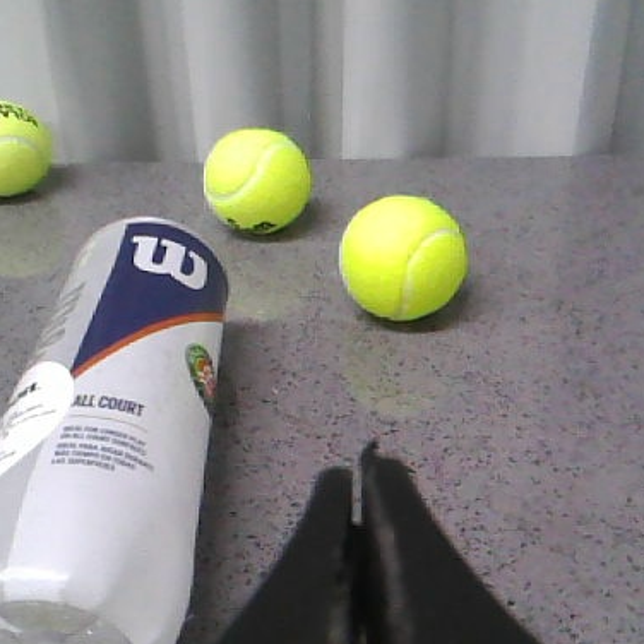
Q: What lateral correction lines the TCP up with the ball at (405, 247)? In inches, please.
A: right by 1
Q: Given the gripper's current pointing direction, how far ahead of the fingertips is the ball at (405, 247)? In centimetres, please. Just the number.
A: 30
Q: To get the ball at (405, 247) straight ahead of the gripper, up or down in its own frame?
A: down
